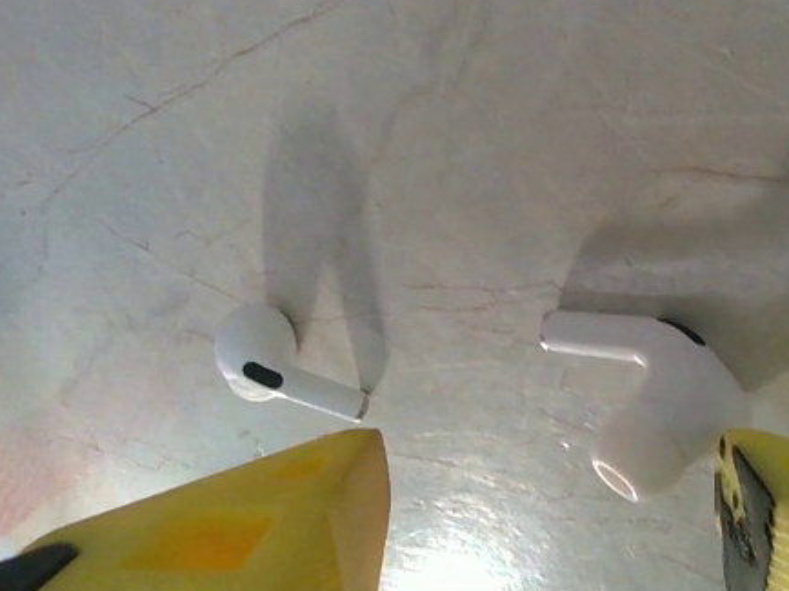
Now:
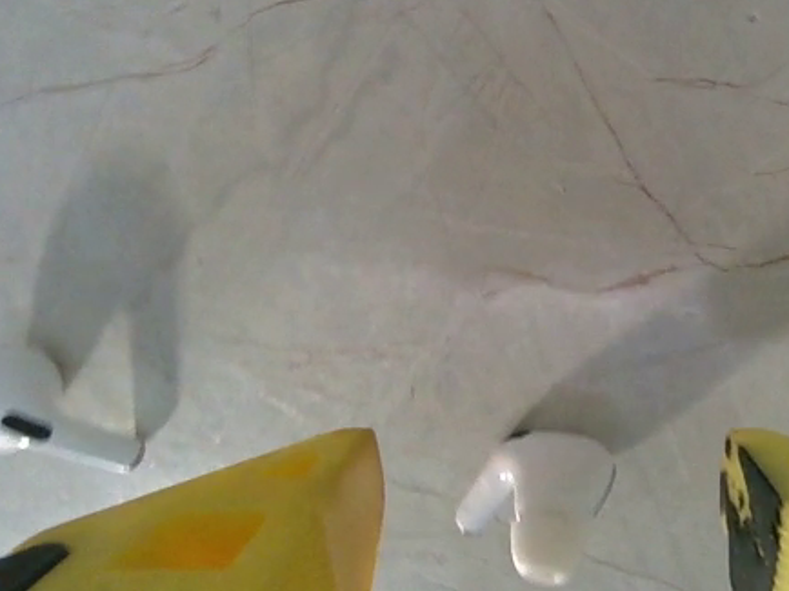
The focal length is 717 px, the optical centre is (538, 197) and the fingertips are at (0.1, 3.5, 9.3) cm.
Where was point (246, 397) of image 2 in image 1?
[444, 345]
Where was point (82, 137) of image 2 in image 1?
[269, 94]
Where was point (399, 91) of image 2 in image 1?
out of view
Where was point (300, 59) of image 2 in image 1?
out of view
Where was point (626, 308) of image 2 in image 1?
out of view
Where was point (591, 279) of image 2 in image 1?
[786, 164]
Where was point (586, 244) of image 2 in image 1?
[772, 119]
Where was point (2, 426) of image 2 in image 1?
[246, 378]
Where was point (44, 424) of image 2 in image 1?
[274, 375]
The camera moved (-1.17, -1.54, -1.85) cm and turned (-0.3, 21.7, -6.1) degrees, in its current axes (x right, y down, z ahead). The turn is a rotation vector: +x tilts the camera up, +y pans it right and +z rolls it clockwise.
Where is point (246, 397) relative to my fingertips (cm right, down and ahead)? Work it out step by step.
Match in image 1: (444, 345)
Lens distortion: small
With the camera's turn undone = (444, 345) rotated by (0.3, -21.7, 6.1) degrees = (120, 333)
Disparity in x = 120 - 246 = -126 px
Pixels from centre = 120 - 538 = -418 px
Depth = (focal length · move right - pixels from centre · move ahead) / disparity = (717 · (-1.17) - (-418) · (-1.85)) / (-126) = (-838.89 - 773.3) / (-126) = -1612.19 / (-126) = 12.8 cm
Right of the camera = (x - centre x) · depth / focal length = (246 - 538) · 12.8 / 717 = -5.2 cm
Down from the camera = (y - centre y) · depth / focal length = (397 - 197) · 12.8 / 717 = 3.6 cm
From the fingertips = (right, down, depth) - fingertips = (-5.2, 3.6, 12.8) - (0.1, 3.5, 9.3) = (-5.3, 0.1, 3.5) cm
Between the fingers? no
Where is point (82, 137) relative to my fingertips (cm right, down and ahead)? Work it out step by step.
Match in image 1: (269, 94)
Lens distortion: small
With the camera's turn undone = (269, 94) rotated by (0.3, -21.7, 6.1) degrees = (-95, 10)
Disparity in x = -95 - 82 = -177 px
Pixels from centre = -95 - 538 = -633 px
Depth = (focal length · move right - pixels from centre · move ahead) / disparity = (717 · (-1.17) - (-633) · (-1.85)) / (-177) = (-838.89 - 1171.05) / (-177) = -2009.94 / (-177) = 11.4 cm
Right of the camera = (x - centre x) · depth / focal length = (82 - 538) · 11.4 / 717 = -7.3 cm
Down from the camera = (y - centre y) · depth / focal length = (137 - 197) · 11.4 / 717 = -1.0 cm
From the fingertips = (right, down, depth) - fingertips = (-7.3, -1.0, 11.4) - (0.1, 3.5, 9.3) = (-7.4, -4.5, 2.1) cm
Between the fingers? no
